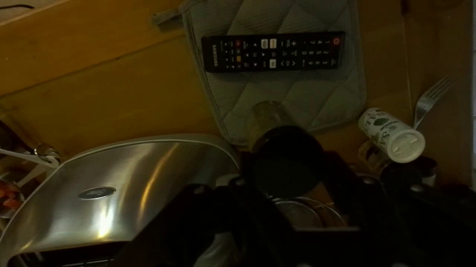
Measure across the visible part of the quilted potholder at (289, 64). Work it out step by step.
Real span ≈ 21.3 cm
Opposite edges: (200, 74), (361, 57)
Span in pixels = √((361 - 200)² + (74 - 57)²) = 162 px
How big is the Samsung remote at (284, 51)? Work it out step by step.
Real span ≈ 17.1 cm
Opposite edges: (202, 55), (343, 49)
Span in pixels = √((343 - 202)² + (55 - 49)²) = 141 px
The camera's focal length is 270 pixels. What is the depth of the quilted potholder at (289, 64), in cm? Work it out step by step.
Distance from the camera = focal length · real span / span in pixels = 270 · 21.3 / 162 = 35.5 cm
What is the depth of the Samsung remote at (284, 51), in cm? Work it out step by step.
Distance from the camera = focal length · real span / span in pixels = 270 · 17.1 / 141 = 32.7 cm
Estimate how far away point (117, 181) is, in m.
0.287
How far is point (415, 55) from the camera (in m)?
0.363
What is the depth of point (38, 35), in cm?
35.3
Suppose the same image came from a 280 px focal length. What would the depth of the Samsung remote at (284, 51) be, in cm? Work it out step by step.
Distance from the camera = focal length · real span / span in pixels = 280 · 17.1 / 141 = 34.0 cm
